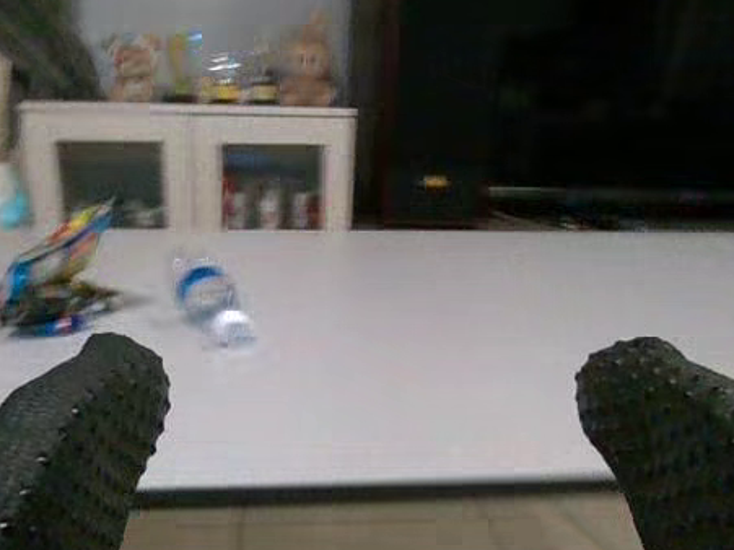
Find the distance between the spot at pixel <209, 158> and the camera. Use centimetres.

Its depth is about 130.3 cm.

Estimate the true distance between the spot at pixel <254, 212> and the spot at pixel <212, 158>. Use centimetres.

Best guess: 14.4 cm.

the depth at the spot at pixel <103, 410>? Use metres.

I'd say 0.077 m.

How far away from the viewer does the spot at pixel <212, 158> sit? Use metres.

Its depth is about 1.304 m.

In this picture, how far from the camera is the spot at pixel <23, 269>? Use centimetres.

Somewhere near 54.2 cm.

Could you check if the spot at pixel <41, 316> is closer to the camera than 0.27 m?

No

